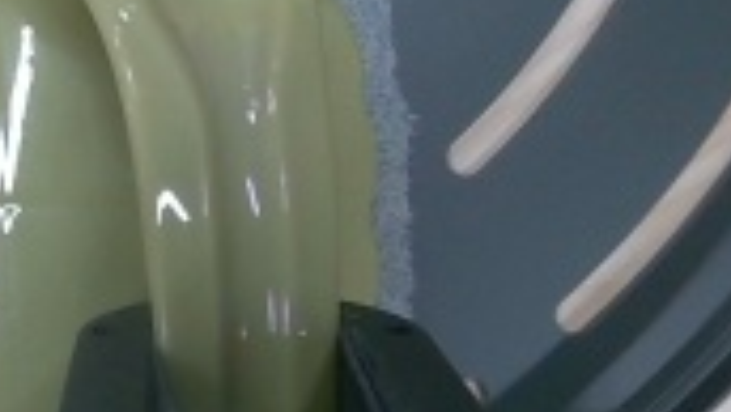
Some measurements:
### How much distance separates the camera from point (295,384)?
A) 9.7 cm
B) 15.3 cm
A) 9.7 cm

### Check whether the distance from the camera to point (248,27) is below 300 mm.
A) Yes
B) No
A) Yes

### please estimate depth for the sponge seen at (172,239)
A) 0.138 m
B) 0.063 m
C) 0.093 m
C) 0.093 m

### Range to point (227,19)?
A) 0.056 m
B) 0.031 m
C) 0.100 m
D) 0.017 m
C) 0.100 m

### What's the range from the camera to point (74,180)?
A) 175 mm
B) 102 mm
B) 102 mm

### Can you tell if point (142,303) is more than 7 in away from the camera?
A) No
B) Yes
A) No

